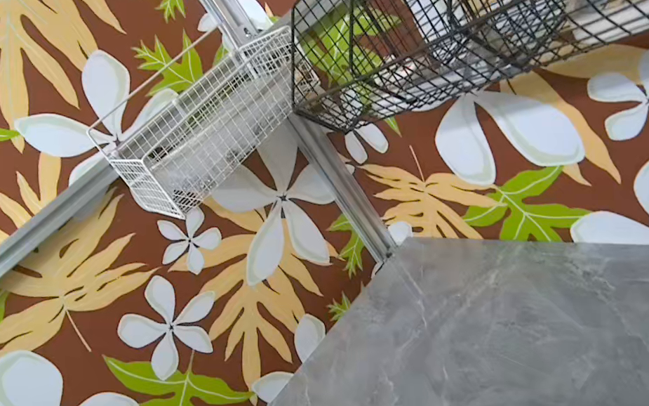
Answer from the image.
In the real scene, the point at (95,93) and the point at (226,260) are separated by 29.8 cm, point to point.
Comparing the point at (226,260) and the point at (43,303), the smaller distance from the camera belongs to the point at (43,303).
The point at (447,182) has a depth from the camera of 69.4 cm.
The camera sees the point at (81,86) at a depth of 65.4 cm.
